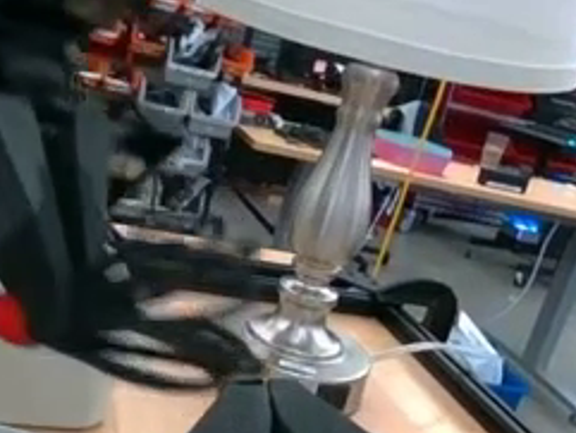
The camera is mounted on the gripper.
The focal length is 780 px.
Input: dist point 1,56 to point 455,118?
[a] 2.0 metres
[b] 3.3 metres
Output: [b] 3.3 metres
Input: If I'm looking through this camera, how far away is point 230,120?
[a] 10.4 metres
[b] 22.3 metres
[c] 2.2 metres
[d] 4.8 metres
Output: [c] 2.2 metres
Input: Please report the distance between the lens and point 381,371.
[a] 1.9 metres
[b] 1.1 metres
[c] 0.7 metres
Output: [c] 0.7 metres
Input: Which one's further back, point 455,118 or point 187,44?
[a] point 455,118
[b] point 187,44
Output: [a] point 455,118
